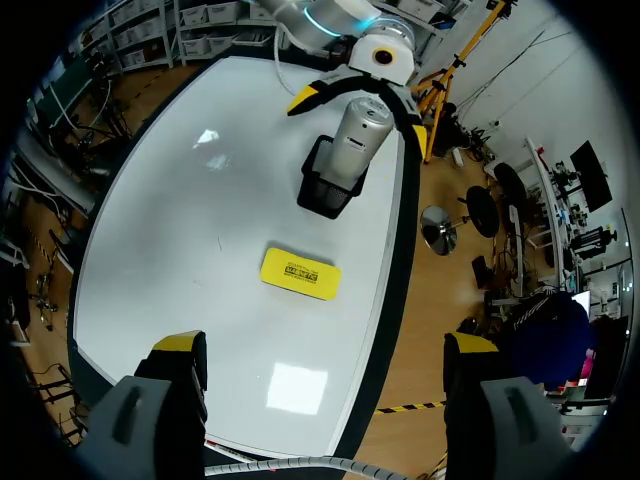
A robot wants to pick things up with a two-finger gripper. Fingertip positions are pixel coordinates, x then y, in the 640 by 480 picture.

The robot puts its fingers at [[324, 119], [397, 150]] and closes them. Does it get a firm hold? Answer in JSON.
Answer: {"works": true}

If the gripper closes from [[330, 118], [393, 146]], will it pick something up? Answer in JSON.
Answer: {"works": true}

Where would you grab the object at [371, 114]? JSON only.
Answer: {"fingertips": [[329, 121], [389, 151]]}

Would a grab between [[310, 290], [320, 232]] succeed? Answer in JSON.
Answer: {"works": false, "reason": "finger_hits_object"}

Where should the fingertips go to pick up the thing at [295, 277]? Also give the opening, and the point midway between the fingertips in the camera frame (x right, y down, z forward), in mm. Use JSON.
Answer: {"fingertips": [[292, 298], [306, 254]], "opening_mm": 69, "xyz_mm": [-38, 46, 306]}

